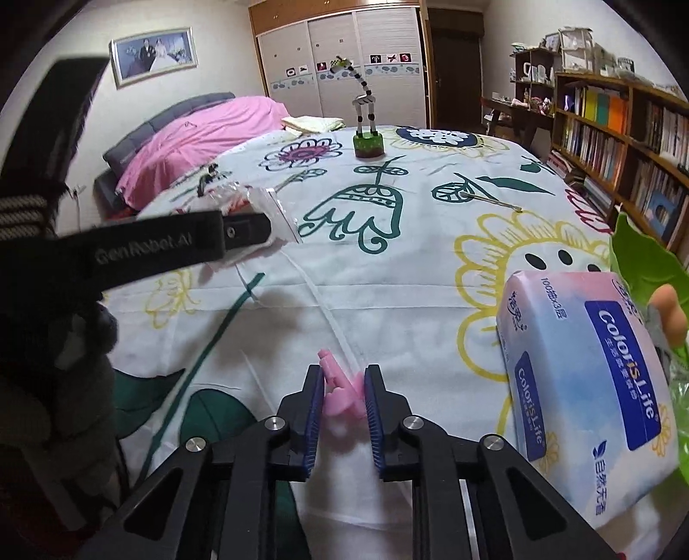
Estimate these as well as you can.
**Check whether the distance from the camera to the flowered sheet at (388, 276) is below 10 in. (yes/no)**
Yes.

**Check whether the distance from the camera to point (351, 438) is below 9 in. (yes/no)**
Yes.

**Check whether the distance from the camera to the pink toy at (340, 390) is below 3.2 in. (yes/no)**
No.

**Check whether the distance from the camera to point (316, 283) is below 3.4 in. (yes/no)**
No.

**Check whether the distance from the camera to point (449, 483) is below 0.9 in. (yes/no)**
No.

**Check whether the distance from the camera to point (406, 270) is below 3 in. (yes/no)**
No.

